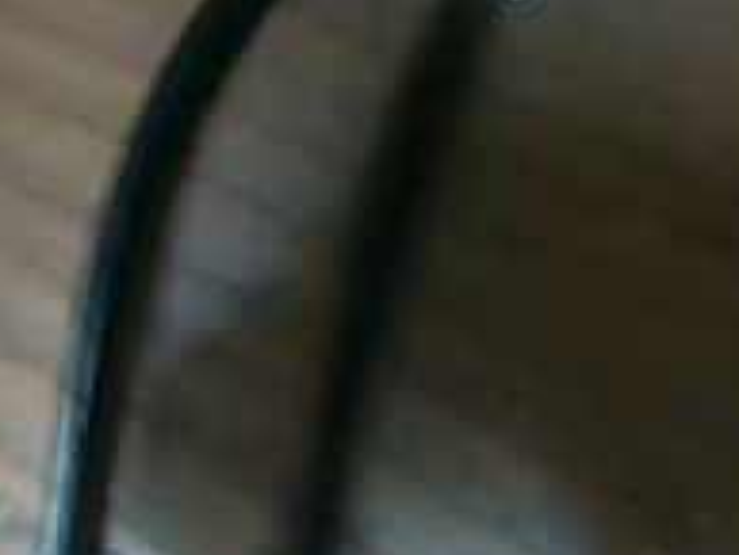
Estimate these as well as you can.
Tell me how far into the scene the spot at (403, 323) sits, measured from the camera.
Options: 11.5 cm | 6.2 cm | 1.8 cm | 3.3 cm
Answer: 11.5 cm
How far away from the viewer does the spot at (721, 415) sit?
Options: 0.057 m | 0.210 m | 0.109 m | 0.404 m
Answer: 0.109 m
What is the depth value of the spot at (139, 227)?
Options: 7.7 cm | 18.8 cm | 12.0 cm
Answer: 12.0 cm
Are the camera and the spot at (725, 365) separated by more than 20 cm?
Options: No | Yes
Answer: No
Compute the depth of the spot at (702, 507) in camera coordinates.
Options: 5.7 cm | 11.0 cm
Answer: 11.0 cm
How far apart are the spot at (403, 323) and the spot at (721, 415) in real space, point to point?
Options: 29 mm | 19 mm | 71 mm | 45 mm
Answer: 29 mm
